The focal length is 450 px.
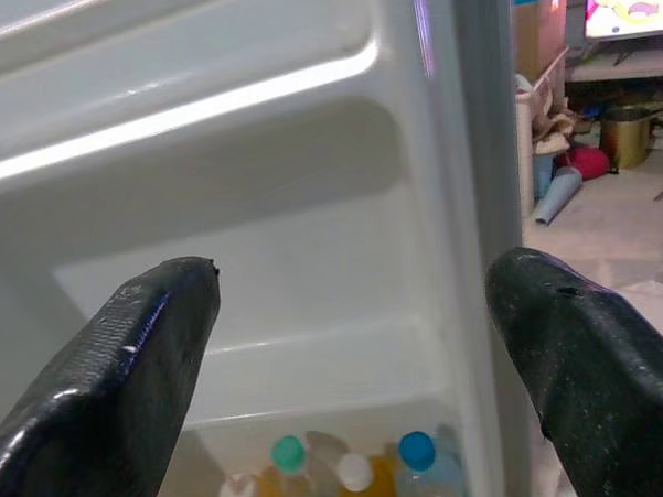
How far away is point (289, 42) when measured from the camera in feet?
0.585

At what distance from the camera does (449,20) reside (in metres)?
0.160

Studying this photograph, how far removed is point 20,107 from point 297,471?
378 millimetres

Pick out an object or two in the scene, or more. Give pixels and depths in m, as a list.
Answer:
- bottles (352,482): 0.424 m

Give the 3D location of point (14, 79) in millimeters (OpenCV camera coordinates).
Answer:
(-165, -88, 231)

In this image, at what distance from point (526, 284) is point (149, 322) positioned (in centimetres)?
6.8

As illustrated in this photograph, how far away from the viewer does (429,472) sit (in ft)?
1.310

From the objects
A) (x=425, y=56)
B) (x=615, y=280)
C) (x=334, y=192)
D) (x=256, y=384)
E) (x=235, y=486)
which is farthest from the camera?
(x=615, y=280)

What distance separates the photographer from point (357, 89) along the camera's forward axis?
176 mm

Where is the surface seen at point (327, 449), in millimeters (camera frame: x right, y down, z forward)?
(-5, 197, 433)

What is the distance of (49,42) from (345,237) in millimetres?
192

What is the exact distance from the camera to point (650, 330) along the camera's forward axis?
6.5 cm

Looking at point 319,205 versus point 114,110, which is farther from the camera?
point 319,205

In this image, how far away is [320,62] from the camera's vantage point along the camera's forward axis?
0.185 meters

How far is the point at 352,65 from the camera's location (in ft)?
0.576

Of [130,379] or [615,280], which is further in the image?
[615,280]

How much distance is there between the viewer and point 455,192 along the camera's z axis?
197 millimetres

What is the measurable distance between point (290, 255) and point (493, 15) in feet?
0.610
